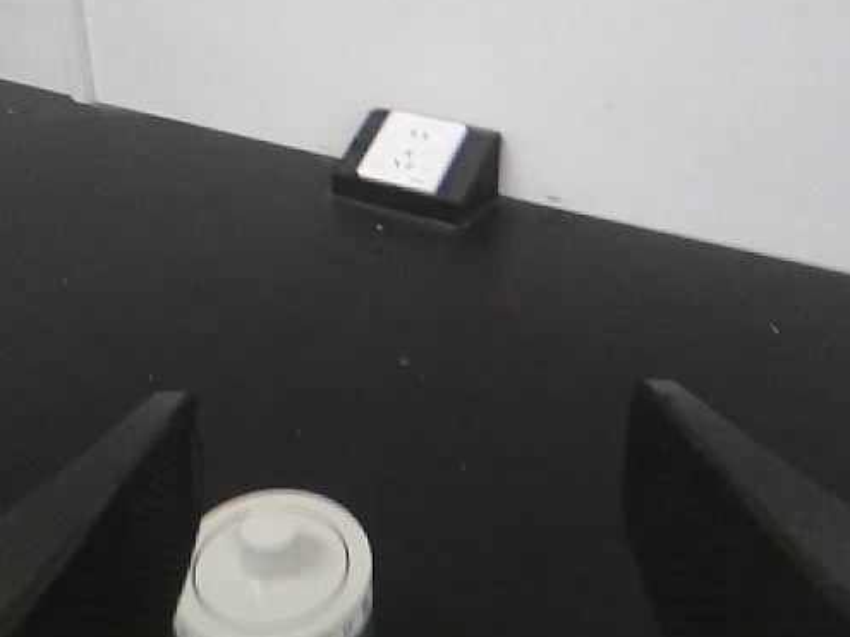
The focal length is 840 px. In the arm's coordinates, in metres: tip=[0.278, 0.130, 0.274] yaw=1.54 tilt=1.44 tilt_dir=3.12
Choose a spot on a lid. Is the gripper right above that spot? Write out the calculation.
Lid: pixel (275, 600)
Going straight down, the gripper lands: below the picture
Gap right in the picture ≈ -0.052 m
Gap up in the picture ≈ 0.126 m
Picture right, in the arm's axes = (cos(yaw), sin(yaw)) = (cos(1.54), sin(1.54)) = (0.031, 1.000)
Picture up, in the arm's axes = (-sin(yaw), cos(yaw)) = (-1.000, 0.031)
Move = gap right * picture right + gap up * picture up = -0.052 * (0.031, 1.000) + 0.126 * (-1.000, 0.031) = (-0.128, -0.048) m
Goal = tip + move = (0.278, 0.130) + (-0.128, -0.048) = (0.150, 0.082) m
Length of the move = sqrt((-0.128)^2 + (-0.048)^2) = 0.137 m
Lined up (within 0.02 m)? 0.137 >= 0.02, so no
